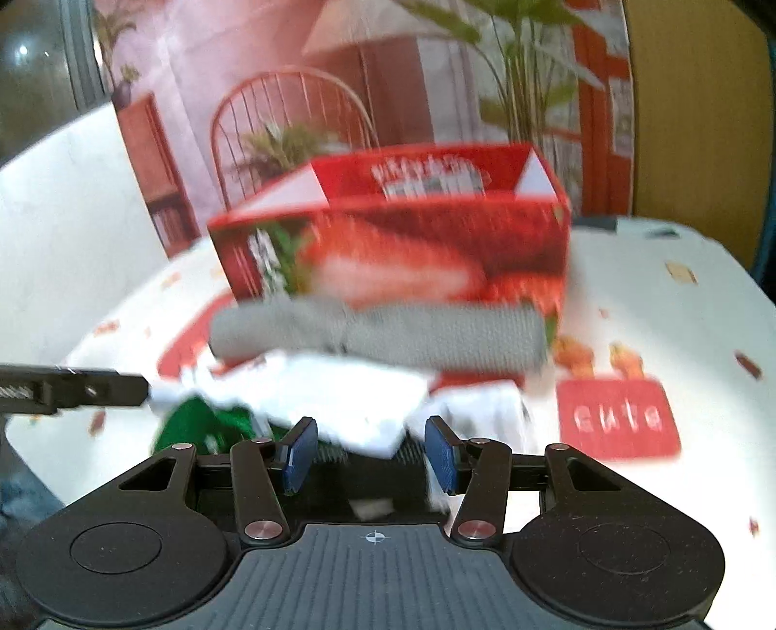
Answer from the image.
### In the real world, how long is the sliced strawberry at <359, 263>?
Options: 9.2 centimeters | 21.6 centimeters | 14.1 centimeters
14.1 centimeters

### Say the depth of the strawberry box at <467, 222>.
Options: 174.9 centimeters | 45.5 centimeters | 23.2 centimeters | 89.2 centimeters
23.2 centimeters

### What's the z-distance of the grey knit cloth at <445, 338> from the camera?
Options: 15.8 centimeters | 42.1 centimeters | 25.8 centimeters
25.8 centimeters

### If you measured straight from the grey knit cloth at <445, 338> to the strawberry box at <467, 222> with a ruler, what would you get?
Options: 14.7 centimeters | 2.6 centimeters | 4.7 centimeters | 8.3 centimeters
8.3 centimeters

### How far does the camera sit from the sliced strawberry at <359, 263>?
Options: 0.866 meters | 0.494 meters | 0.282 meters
0.282 meters

